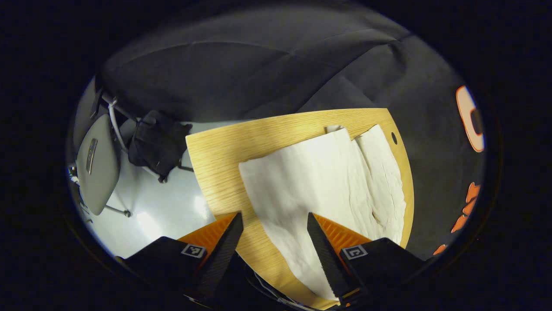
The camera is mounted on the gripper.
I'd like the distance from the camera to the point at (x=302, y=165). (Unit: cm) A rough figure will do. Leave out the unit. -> 19
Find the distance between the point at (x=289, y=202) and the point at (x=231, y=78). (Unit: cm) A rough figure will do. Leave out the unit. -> 55
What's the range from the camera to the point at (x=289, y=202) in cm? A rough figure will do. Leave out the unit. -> 17
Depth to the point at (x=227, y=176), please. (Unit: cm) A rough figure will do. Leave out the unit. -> 15
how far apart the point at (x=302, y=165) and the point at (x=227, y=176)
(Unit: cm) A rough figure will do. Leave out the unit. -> 10
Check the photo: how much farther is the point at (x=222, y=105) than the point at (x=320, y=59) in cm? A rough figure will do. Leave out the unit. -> 25
